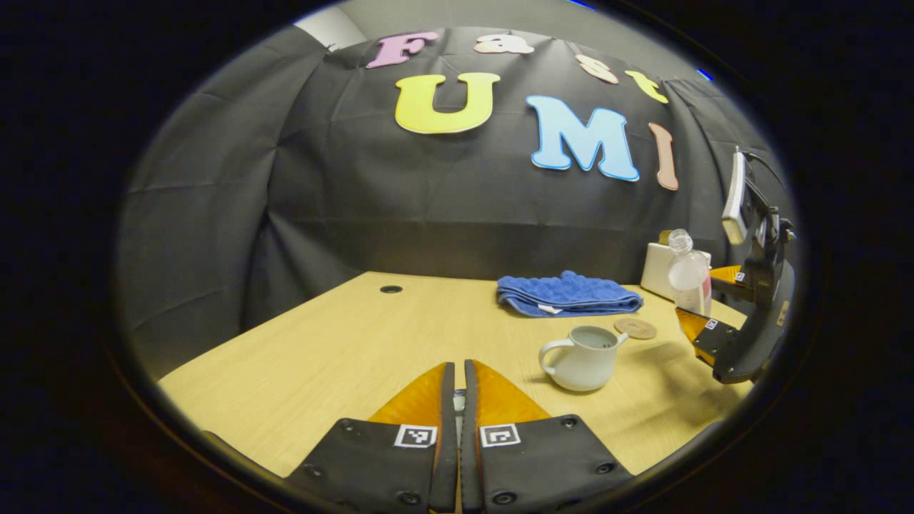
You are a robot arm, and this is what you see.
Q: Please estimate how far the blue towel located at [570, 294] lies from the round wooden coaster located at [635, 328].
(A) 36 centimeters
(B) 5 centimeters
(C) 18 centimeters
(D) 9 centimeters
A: C
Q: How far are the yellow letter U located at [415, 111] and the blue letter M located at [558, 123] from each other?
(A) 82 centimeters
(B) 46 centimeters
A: B
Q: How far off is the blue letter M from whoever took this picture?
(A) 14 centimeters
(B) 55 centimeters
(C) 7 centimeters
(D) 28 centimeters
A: B
